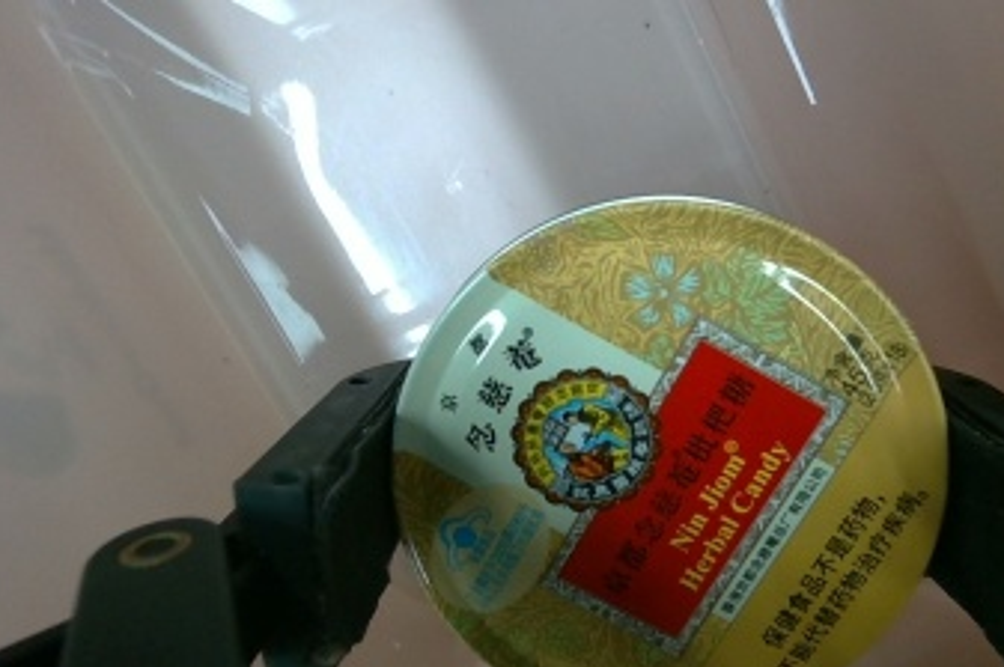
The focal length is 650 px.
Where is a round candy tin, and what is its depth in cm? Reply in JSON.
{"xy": [671, 433], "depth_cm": 7.1}
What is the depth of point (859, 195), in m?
0.16
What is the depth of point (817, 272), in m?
0.07
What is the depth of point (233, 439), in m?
0.17
